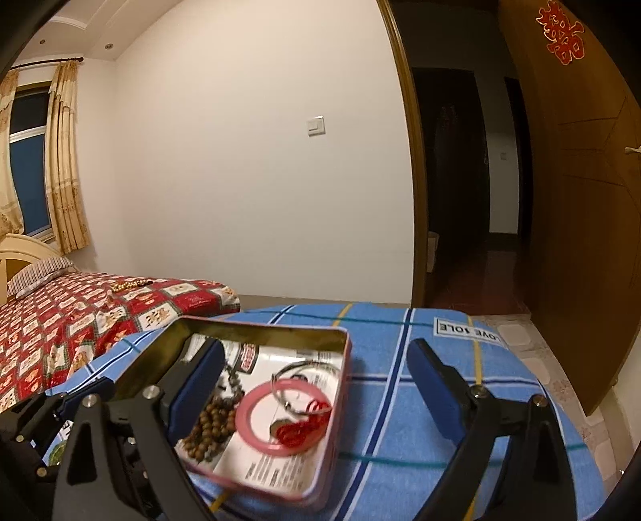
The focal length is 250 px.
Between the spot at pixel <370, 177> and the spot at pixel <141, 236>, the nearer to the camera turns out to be the spot at pixel <370, 177>.
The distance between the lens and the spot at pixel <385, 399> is seven inches.
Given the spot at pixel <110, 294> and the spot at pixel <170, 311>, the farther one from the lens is the spot at pixel <110, 294>.
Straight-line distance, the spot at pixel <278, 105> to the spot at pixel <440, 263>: seventy-two inches.
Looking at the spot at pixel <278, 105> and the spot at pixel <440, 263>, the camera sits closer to the spot at pixel <278, 105>.
